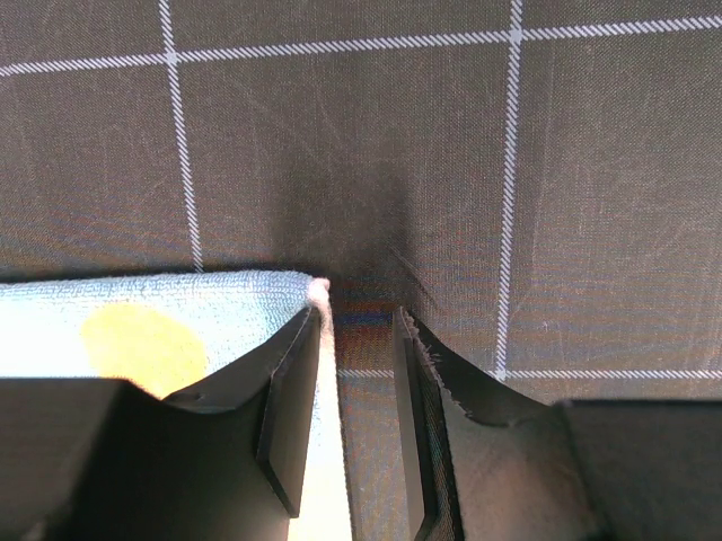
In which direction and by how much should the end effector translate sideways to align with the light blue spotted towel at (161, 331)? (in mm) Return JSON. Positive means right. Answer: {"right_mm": -70}
